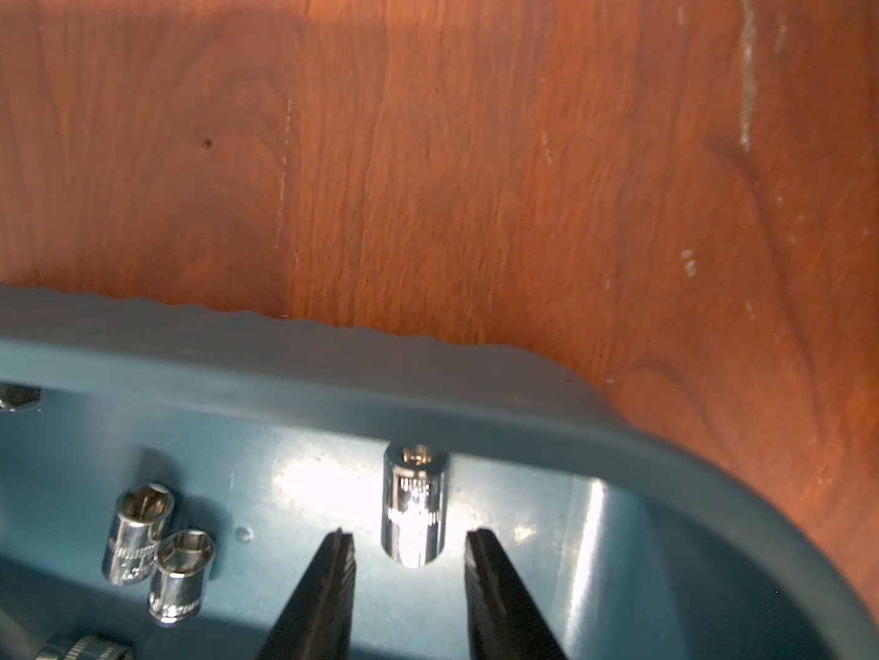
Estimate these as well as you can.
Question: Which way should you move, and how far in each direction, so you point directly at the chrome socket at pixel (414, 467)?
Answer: Left: 0.2 cm and up: 1.1 cm.

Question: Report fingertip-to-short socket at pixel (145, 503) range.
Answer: 9.1 cm.

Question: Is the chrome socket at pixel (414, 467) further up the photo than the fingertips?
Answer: Yes.

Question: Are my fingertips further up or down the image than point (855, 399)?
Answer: Down.

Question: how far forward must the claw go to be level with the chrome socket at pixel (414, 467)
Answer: 1.5 cm.

